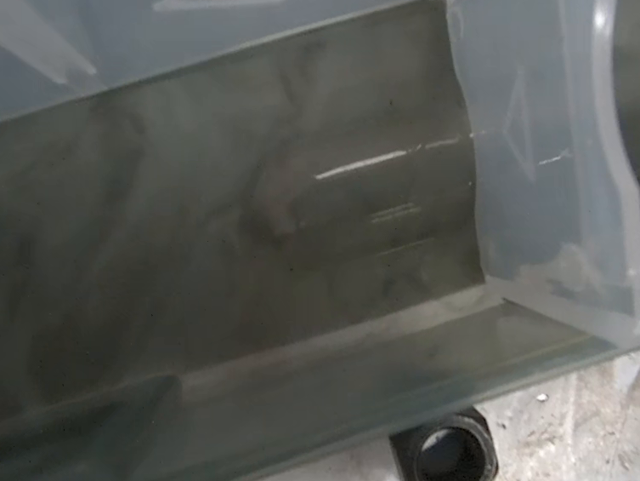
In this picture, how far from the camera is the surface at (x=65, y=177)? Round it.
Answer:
Somewhere near 12 cm.
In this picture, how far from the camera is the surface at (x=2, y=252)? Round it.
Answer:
Somewhere near 12 cm.
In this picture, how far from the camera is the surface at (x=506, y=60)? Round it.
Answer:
Somewhere near 10 cm.
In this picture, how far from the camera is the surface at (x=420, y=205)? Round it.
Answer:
Somewhere near 13 cm.
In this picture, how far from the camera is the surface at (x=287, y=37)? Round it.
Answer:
Somewhere near 12 cm.
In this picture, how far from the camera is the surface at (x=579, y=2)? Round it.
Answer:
Somewhere near 7 cm.
